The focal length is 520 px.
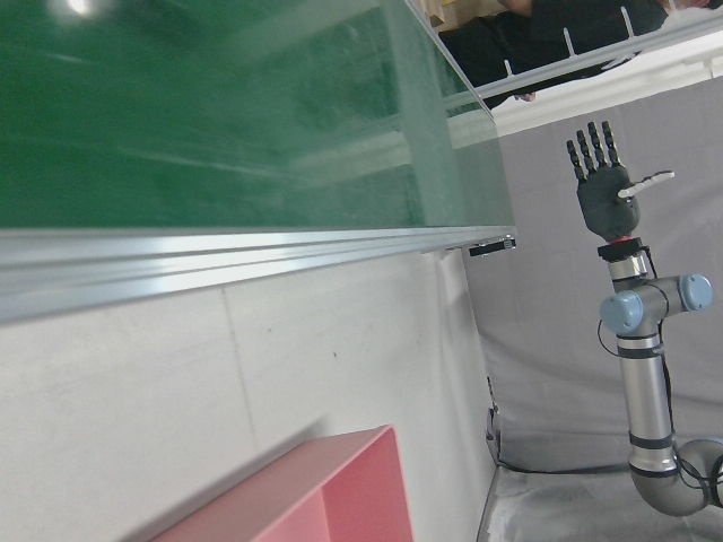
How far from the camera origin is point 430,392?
3.407 ft

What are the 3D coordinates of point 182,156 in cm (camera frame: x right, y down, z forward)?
(-6.1, -3.9, 17.6)

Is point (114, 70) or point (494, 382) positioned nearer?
point (114, 70)

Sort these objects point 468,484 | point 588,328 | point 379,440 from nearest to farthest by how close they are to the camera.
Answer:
point 379,440
point 468,484
point 588,328

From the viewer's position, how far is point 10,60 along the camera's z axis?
0.125 meters

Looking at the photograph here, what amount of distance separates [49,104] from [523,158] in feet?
4.900

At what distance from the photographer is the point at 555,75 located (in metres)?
1.420

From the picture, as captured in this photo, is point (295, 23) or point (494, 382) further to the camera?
point (494, 382)

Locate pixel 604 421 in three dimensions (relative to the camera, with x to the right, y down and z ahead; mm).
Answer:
(682, 426, 1470)

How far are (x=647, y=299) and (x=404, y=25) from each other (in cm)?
74.1

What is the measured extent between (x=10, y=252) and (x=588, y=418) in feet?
5.260

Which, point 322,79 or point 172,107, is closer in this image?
point 172,107

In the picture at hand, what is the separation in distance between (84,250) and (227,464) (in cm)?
37.6

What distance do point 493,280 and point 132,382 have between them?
130.3 cm

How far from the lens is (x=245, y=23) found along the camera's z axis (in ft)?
0.761

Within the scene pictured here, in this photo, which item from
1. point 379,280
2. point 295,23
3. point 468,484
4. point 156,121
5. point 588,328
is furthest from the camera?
point 588,328

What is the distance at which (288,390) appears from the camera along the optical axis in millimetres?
575

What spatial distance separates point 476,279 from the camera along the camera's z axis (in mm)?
1580

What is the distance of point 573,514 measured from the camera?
49.32 inches

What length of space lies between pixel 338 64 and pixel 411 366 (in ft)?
2.342

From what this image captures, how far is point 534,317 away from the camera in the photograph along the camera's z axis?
152.3cm

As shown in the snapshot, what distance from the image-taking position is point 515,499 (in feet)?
4.278

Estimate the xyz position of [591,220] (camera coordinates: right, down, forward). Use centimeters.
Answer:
(50.3, -11.1, 115.1)
